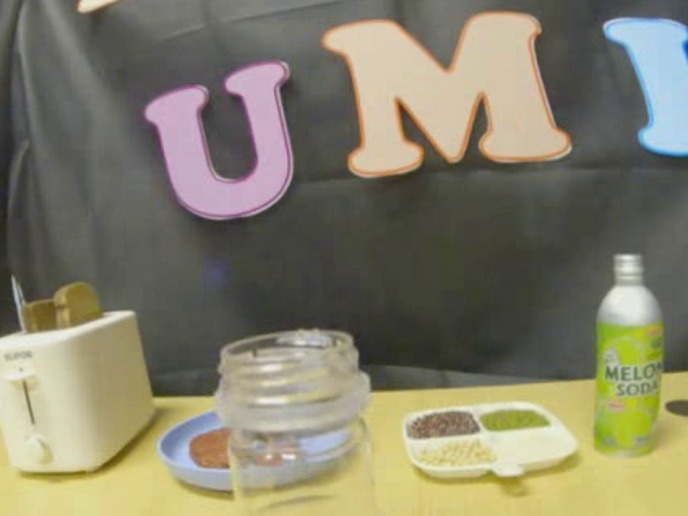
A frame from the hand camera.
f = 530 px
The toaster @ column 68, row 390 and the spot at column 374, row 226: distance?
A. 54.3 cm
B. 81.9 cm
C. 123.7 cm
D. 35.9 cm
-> A
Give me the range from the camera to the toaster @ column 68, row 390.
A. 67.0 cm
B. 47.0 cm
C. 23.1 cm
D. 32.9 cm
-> B
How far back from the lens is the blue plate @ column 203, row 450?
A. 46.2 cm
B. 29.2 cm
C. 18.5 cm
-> A
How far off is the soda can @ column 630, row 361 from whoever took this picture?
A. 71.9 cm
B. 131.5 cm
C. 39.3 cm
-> C
